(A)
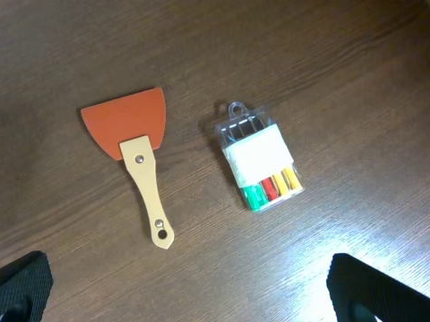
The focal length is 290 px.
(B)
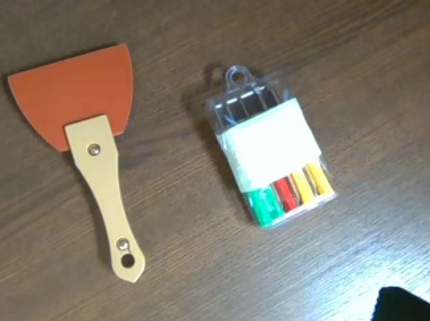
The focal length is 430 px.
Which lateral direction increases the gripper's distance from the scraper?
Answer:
right
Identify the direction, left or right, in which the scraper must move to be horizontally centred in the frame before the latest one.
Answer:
right
